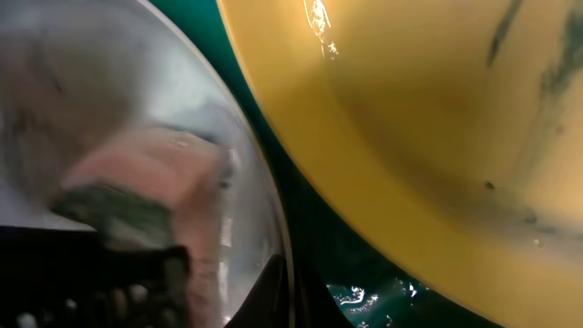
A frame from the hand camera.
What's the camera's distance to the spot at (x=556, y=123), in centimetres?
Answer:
Around 6.4 centimetres
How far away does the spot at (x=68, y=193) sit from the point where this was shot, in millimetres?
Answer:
Around 114 millimetres
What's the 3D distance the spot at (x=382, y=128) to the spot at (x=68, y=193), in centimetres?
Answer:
Around 11.8 centimetres
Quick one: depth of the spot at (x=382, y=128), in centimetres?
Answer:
Around 7.4 centimetres
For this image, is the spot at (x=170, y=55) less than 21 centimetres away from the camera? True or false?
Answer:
True
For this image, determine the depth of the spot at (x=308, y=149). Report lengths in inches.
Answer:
Around 2.8 inches
